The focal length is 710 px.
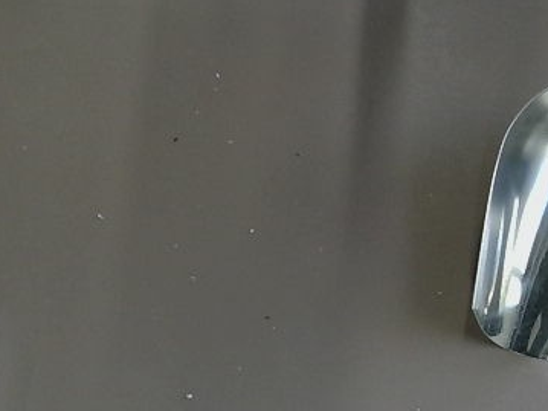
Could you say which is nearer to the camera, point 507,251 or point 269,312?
point 507,251

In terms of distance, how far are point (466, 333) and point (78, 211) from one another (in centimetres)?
22.5

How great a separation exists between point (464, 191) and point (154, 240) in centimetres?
17.4

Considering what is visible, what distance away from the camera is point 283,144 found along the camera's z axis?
1.321 ft

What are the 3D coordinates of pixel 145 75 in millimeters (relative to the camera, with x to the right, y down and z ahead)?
(-72, -73, 422)

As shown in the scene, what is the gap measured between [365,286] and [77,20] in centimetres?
22.6

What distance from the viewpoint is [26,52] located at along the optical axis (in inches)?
17.10

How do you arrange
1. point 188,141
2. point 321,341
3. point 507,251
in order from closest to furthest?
point 507,251 → point 321,341 → point 188,141

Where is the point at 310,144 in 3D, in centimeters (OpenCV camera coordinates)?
(2.1, -3.4, 40.0)

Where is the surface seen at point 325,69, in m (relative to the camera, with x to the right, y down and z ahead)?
(0.030, -0.077, 0.407)

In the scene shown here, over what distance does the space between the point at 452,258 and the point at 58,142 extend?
0.758 feet

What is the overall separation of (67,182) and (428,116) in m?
0.21

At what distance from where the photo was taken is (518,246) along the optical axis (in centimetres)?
34.9

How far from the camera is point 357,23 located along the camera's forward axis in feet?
1.34

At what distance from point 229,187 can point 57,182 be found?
0.10 metres

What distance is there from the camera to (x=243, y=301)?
0.39 m

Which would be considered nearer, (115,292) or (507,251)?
(507,251)

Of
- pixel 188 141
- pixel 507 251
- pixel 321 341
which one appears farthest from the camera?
pixel 188 141

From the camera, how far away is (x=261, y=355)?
0.38 m

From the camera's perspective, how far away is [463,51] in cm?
39.8

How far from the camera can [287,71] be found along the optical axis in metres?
0.41

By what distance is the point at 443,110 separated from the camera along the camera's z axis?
393mm

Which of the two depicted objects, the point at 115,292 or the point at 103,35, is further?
the point at 103,35
